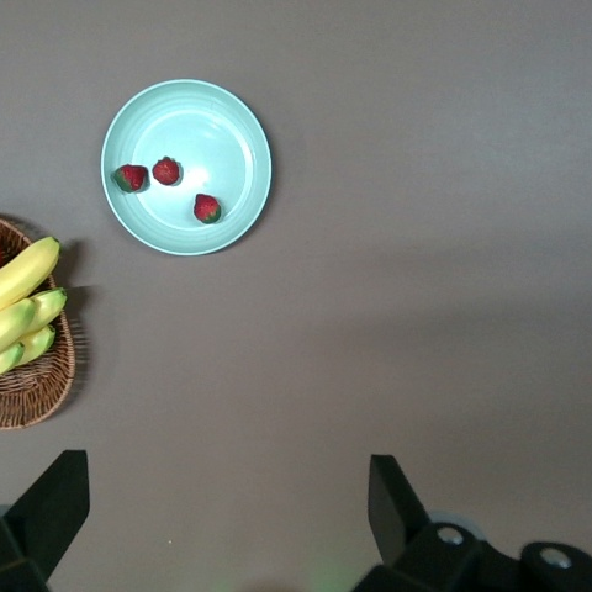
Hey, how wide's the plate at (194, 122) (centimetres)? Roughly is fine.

20 cm

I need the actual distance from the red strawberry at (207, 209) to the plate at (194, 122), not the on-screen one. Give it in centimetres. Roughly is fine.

11 cm

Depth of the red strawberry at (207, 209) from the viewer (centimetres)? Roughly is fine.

55 cm

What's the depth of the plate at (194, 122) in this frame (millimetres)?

562 mm

